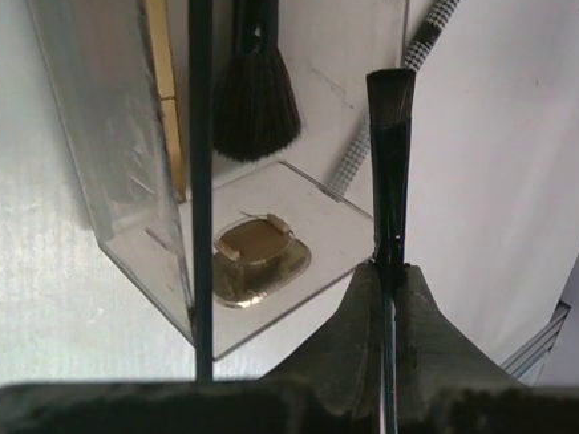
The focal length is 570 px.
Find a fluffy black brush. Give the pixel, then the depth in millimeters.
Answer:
[255, 85], 196 millimeters

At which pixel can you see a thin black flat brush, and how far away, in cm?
(391,151), 11.7 cm

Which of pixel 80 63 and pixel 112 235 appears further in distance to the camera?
pixel 112 235

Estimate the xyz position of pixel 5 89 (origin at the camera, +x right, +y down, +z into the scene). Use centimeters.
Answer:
(-7.3, -3.4, 16.5)

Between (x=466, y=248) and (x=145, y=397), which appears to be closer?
(x=145, y=397)

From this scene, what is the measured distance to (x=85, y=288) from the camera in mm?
212

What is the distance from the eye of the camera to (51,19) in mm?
154

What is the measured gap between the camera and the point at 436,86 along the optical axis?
29.6 centimetres

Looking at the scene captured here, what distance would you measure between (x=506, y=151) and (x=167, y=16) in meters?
0.289

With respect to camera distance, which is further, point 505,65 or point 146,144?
point 505,65

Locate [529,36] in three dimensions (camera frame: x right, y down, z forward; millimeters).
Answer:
(150, -114, 336)

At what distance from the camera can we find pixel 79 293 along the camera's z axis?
0.212 meters

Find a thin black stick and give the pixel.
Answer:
(202, 125)

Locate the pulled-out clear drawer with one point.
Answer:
[97, 85]

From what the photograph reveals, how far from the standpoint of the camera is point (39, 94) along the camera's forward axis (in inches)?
6.74

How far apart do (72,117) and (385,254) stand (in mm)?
98

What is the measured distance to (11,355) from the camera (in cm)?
20.6

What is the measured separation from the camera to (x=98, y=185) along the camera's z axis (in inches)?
7.22

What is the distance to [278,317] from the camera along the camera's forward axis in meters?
0.191

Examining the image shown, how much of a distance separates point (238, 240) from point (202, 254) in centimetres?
4.6

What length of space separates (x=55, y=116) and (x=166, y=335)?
0.354ft
